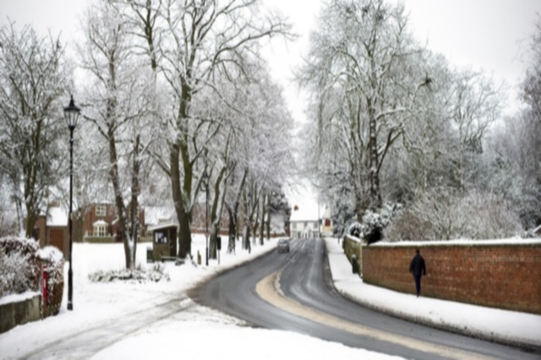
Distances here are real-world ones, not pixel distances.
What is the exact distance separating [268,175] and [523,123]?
22.8 meters

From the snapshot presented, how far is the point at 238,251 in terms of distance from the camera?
53969 millimetres

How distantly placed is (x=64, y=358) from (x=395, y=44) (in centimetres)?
2423

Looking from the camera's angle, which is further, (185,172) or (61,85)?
(185,172)

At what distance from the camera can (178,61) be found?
30.2m

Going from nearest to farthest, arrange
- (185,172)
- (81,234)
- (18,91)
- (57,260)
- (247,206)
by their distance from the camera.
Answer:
1. (57,260)
2. (18,91)
3. (185,172)
4. (247,206)
5. (81,234)

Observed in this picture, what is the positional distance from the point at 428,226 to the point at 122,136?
694 inches

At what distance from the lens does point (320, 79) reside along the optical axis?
28766 millimetres

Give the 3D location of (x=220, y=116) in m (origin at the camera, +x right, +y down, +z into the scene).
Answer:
(-3.02, -3.83, 32.44)

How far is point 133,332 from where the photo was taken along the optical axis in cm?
1304

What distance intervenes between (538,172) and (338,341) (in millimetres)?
32355

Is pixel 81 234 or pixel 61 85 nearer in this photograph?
pixel 61 85

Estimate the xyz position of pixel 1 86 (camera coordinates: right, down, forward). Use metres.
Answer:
(-13.18, -4.57, 26.44)

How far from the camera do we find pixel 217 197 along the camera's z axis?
134ft

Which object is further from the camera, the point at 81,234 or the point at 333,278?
the point at 81,234

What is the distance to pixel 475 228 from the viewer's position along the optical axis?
2031 centimetres

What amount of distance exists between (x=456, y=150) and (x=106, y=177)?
25.1 m

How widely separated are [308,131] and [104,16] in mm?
19013

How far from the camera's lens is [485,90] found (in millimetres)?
42406

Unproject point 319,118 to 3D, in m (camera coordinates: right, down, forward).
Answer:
(2.67, -3.30, 29.11)

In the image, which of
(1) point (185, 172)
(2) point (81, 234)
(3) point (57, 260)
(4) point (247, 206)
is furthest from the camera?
(2) point (81, 234)

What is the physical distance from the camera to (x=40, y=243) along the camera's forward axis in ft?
134

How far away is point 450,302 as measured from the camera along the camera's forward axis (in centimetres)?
1656
